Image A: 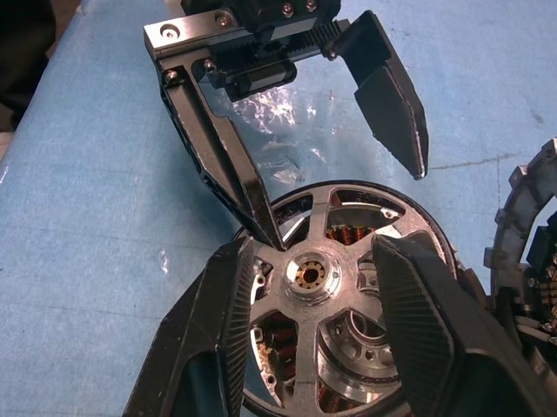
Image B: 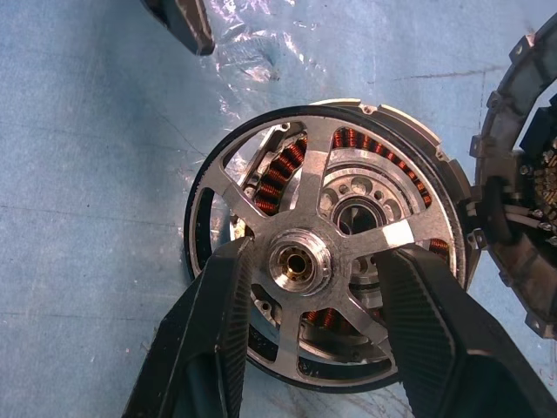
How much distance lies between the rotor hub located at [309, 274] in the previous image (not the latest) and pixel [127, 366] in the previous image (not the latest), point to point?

8.5 cm

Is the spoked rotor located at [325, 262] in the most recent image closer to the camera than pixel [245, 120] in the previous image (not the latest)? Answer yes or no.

yes

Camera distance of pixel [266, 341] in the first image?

12.5 cm

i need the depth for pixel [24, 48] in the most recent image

14.3 cm

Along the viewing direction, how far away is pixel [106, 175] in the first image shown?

17.3 cm

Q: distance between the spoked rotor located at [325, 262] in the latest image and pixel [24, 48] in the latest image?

15.3 cm

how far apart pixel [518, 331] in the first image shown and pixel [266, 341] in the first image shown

8.4 cm

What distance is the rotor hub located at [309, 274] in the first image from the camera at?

12.4 cm

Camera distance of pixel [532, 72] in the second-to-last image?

24.9 cm

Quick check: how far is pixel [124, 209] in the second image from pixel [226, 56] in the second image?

8.6 cm

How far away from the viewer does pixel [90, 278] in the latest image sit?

12.8 cm

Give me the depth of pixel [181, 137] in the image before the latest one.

12.6 cm

